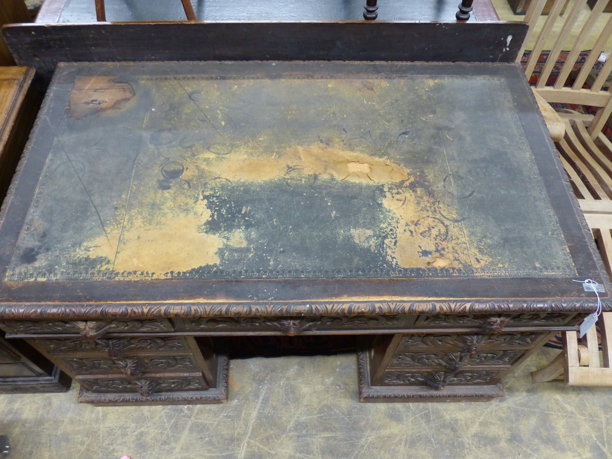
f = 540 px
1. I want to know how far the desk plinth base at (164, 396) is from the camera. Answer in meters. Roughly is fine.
1.61m
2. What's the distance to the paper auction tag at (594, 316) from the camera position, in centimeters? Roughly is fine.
120cm
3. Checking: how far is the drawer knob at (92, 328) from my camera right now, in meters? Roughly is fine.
1.14m
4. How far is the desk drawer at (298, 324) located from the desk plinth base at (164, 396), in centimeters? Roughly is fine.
66cm
